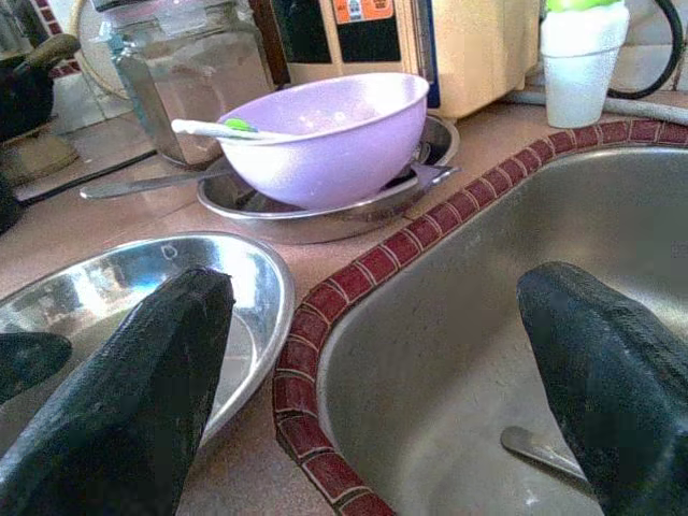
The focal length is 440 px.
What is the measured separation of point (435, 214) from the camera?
25.2cm

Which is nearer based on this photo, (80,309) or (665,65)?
(80,309)

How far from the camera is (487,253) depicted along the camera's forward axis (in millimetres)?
275

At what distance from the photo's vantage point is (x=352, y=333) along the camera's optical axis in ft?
0.69

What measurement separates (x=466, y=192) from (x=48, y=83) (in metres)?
0.52

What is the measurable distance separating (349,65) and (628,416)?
35.6 cm

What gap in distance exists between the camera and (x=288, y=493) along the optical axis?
0.438ft

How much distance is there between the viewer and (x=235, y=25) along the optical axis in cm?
36.7

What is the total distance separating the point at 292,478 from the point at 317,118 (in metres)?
0.25

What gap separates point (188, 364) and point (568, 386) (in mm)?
67

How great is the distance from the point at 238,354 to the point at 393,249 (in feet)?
0.32

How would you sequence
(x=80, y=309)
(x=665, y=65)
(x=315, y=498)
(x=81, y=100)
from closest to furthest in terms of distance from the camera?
1. (x=315, y=498)
2. (x=80, y=309)
3. (x=665, y=65)
4. (x=81, y=100)

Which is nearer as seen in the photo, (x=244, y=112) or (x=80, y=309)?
(x=80, y=309)

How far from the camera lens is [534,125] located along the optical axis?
33.0 centimetres

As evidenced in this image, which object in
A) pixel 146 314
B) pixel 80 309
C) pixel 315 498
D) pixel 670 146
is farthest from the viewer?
pixel 670 146

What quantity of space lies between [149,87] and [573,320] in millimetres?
394

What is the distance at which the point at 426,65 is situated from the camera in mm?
311

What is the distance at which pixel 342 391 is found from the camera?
199 mm

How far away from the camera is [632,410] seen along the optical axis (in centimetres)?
6.2

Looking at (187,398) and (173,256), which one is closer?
(187,398)

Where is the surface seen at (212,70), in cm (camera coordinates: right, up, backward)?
(-11.0, 15.3, -36.4)

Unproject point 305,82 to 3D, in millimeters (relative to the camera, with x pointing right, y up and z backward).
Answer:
(-37, 168, -428)

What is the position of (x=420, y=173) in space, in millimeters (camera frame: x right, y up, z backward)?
(42, 42, -232)
